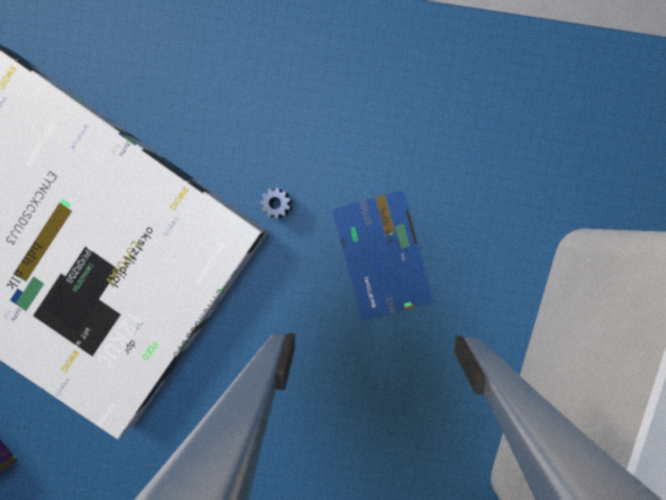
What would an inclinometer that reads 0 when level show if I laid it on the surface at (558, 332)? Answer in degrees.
90°
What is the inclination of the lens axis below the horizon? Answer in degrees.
86°
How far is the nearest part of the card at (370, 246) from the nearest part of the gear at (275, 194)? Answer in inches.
1.2 inches
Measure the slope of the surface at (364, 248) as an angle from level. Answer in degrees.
0°
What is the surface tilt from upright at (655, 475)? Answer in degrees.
90°
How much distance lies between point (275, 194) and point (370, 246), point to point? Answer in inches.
3.1 inches
